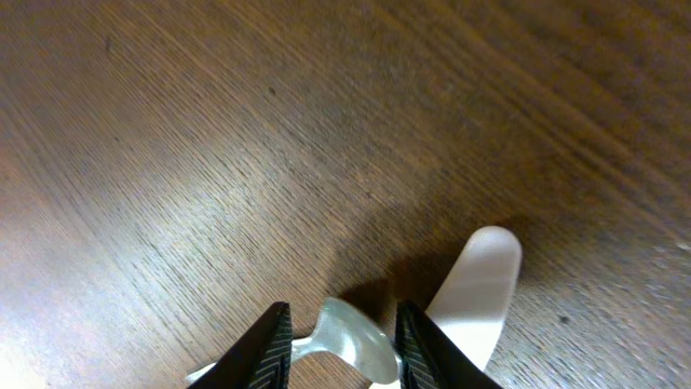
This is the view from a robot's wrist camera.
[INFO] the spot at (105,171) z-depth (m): 0.16
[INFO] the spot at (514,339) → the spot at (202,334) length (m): 0.13
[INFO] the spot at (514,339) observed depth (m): 0.09
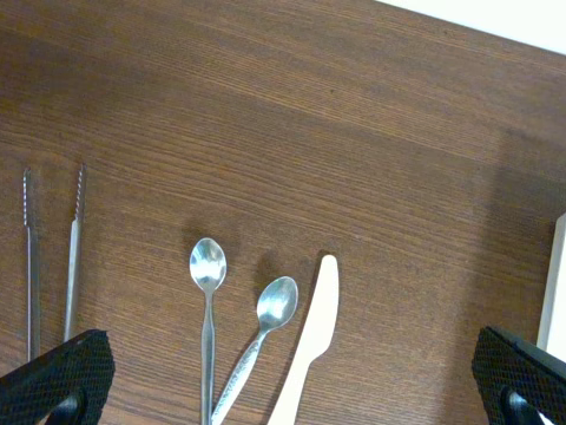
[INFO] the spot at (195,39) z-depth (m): 0.36
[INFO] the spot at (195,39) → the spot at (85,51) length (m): 0.10
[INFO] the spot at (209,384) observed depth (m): 0.28
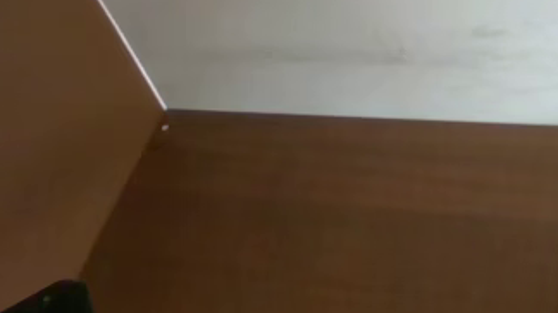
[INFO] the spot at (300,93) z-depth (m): 0.83
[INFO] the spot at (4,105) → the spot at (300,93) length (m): 0.38
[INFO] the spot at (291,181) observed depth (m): 0.81
